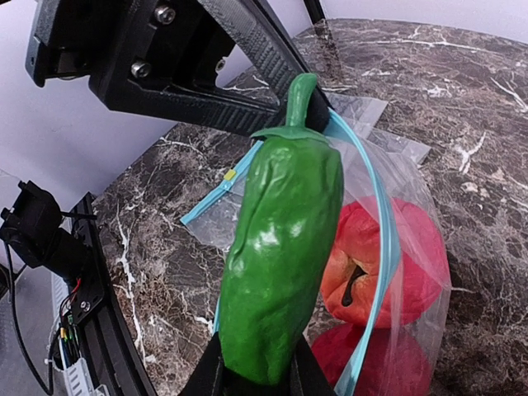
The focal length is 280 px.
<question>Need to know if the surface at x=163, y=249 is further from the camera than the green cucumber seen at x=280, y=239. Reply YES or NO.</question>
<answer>YES</answer>
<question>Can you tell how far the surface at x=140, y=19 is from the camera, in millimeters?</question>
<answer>74 mm</answer>
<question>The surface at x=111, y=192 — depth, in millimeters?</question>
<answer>475 mm</answer>
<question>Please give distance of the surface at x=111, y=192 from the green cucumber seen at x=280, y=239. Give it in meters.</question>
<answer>0.496 m</answer>
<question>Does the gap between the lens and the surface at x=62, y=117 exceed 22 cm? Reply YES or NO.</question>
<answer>YES</answer>
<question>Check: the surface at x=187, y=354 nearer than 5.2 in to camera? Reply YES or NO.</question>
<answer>NO</answer>
